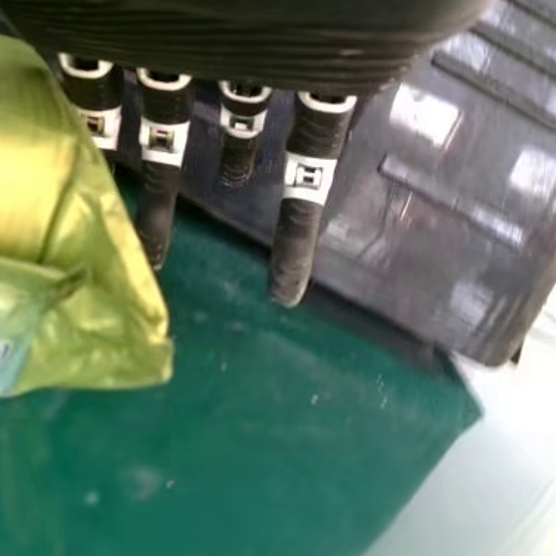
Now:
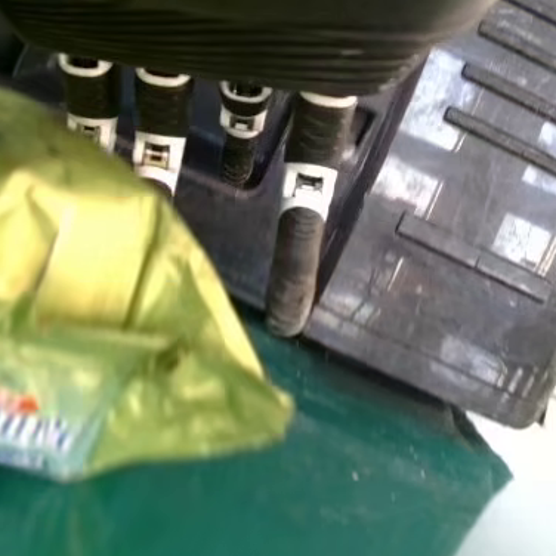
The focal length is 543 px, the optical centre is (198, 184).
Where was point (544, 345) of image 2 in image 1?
[519, 286]
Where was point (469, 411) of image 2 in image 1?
[451, 350]
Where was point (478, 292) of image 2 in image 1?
[456, 236]
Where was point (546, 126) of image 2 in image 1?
[533, 74]
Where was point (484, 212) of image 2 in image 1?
[466, 156]
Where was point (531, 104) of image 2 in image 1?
[519, 51]
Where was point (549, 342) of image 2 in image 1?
[525, 287]
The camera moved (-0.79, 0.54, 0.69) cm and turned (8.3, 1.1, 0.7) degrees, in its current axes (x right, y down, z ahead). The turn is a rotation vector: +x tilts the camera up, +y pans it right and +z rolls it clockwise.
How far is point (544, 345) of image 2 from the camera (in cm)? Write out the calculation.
In image 1: (519, 286)
Lens distortion: too large to triangulate
Depth ≈ 17.0 cm
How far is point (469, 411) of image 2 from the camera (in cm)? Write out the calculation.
In image 1: (451, 350)
Lens distortion: too large to triangulate
Depth ≈ 17.9 cm
